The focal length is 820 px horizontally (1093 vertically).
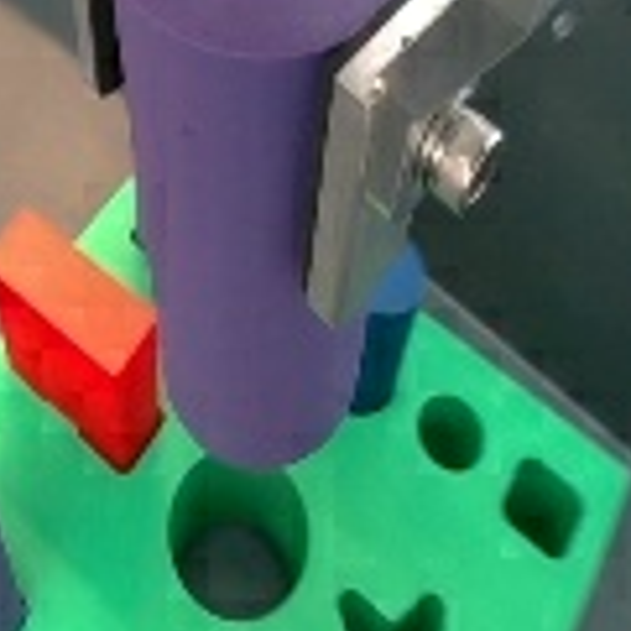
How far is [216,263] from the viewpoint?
0.143 meters

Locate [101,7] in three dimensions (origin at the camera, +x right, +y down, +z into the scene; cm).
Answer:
(-4.0, -4.3, 14.8)

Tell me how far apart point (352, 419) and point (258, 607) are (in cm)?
7.1

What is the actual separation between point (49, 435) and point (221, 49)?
0.225 meters

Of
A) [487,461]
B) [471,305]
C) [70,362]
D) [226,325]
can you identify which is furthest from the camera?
[471,305]

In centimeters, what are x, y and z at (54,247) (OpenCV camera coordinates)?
(-9.5, -1.9, 28.6)

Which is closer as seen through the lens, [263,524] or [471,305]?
[263,524]

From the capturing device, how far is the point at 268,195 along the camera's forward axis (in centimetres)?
13.1

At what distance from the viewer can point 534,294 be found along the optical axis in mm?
390

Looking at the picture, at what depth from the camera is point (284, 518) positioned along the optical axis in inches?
13.17

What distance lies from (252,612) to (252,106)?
247 mm

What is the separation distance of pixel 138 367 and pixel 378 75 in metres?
0.189

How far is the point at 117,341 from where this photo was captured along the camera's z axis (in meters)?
0.272

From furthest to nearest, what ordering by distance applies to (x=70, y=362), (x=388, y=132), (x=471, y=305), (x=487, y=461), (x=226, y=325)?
(x=471, y=305) > (x=487, y=461) > (x=70, y=362) > (x=226, y=325) > (x=388, y=132)

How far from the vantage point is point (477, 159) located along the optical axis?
0.372 feet

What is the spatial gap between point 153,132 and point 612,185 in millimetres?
250

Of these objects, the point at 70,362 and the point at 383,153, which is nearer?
the point at 383,153

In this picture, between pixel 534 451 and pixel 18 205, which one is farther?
pixel 18 205

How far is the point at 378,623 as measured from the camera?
0.303m

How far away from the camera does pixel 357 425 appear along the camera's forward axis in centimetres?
33.0

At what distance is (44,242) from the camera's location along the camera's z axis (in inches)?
11.26

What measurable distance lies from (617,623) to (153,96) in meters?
0.310

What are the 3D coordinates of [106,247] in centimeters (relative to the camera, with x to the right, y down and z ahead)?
(-9.1, -2.2, 34.6)
